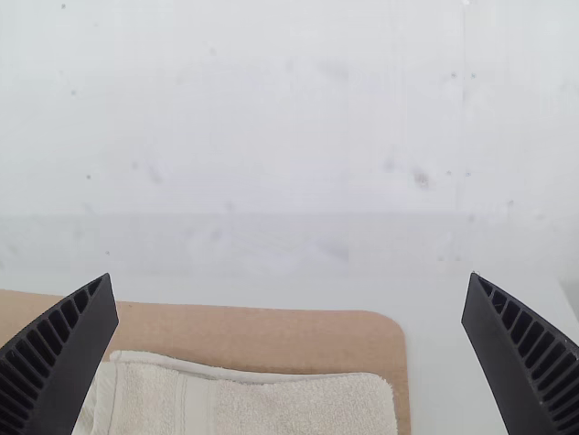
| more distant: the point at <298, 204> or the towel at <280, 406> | point at <298, 204> |
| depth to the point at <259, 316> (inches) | 17.8 |
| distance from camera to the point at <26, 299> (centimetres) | 49.3 |
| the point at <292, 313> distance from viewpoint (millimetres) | 452 |
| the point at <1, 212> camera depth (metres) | 0.835 |
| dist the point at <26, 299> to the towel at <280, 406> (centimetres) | 32.8 |
